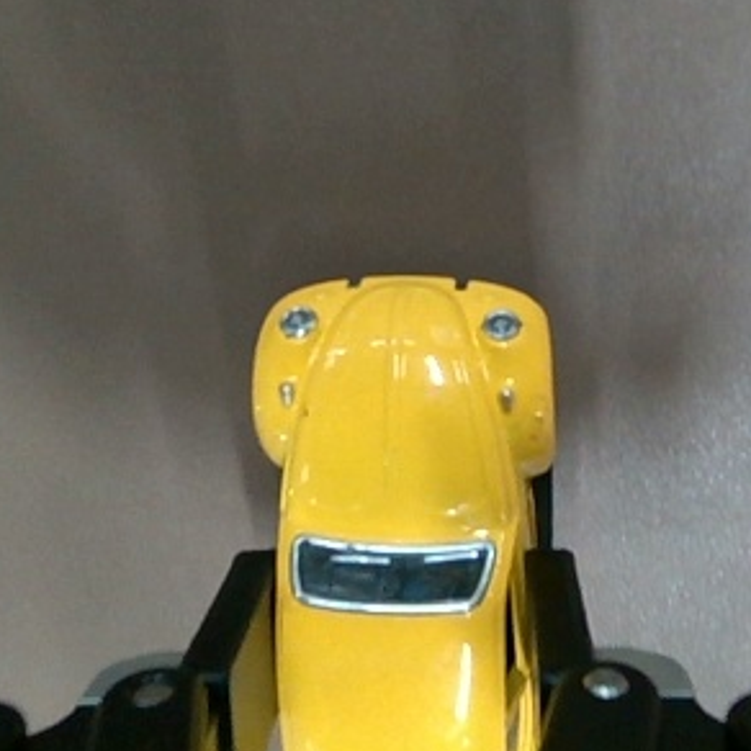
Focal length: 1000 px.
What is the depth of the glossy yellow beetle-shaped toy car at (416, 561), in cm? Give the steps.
True size ≈ 3.3 cm
Opposite edges: (279, 561), (520, 561)
Size in pixels = 520 − 279 = 241 px
Depth = focal length × true size ÷ size in pixels = 1000 × 3.3 ÷ 241 = 13.7 cm
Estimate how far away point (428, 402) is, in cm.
13.7
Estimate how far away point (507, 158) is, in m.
0.158
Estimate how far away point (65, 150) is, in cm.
16.4
